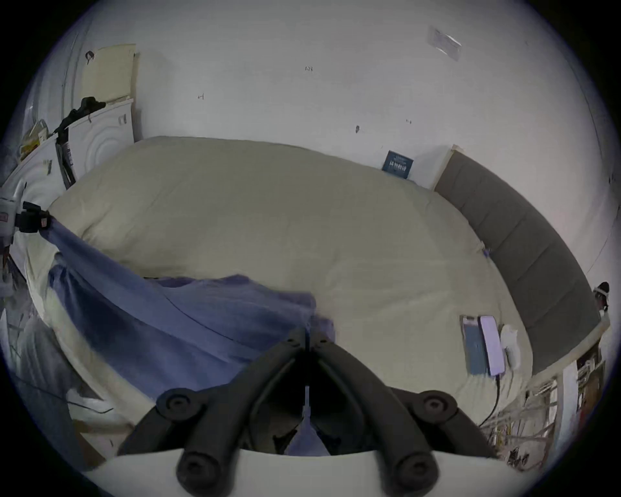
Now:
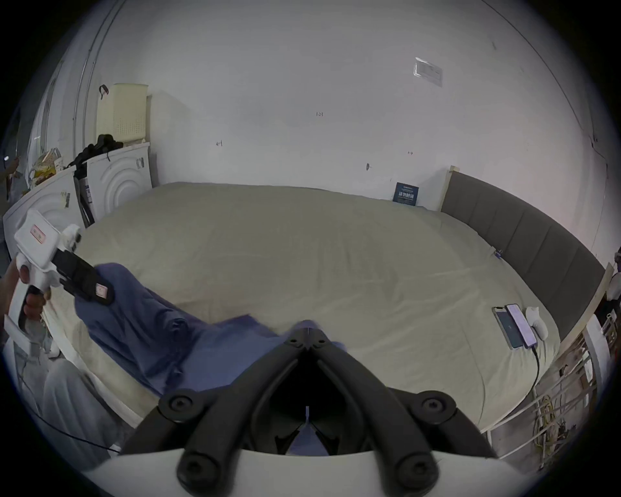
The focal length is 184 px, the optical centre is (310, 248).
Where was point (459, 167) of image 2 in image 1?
[462, 147]
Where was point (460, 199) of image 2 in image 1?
[457, 181]
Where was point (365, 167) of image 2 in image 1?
[355, 129]
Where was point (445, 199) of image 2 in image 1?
[440, 178]
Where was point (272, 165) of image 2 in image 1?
[253, 120]
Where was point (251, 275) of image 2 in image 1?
[178, 237]
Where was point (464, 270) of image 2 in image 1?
[439, 263]
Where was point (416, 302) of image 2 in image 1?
[356, 293]
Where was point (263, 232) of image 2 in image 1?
[212, 190]
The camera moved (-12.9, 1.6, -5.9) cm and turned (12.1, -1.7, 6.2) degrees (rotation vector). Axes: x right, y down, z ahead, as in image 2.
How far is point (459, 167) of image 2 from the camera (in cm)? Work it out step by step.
Same point in image 1: (462, 147)
Lens distortion: too large to triangulate
Estimated depth ~ 93.8 cm
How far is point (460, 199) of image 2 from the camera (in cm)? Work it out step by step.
Same point in image 1: (457, 181)
Lens distortion: too large to triangulate
Estimated depth ~ 83.8 cm
